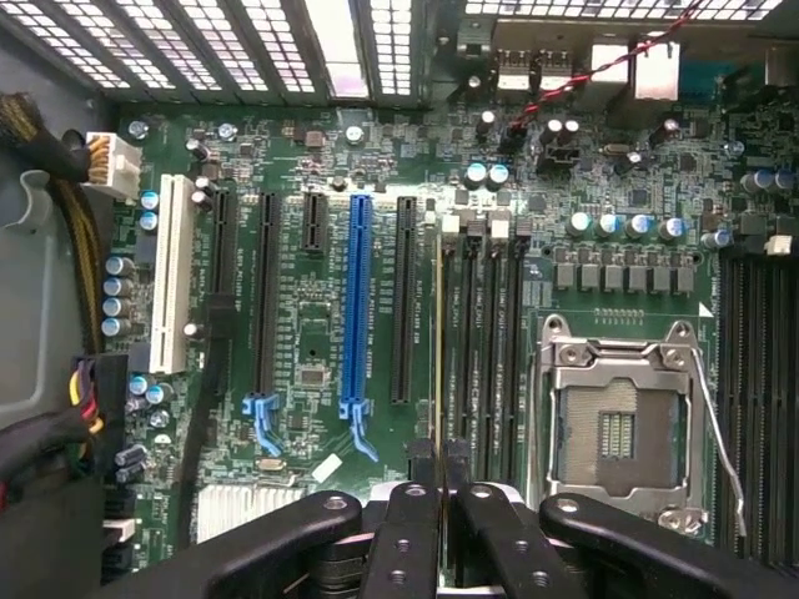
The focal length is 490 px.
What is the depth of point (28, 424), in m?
0.159
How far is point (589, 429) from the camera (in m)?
0.214
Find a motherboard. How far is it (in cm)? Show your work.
Position in the image: (392, 280)
Edges: (109, 337), (718, 334)
Size in pixels = sqrt((718 - 109)**2 + (337 - 334)**2) = 609 px
True size ~ 27.4 cm
Distance from the camera = focal length * true size / size in pixels = 490 * 27.4 / 609 = 22.0 cm
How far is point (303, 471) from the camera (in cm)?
21.9
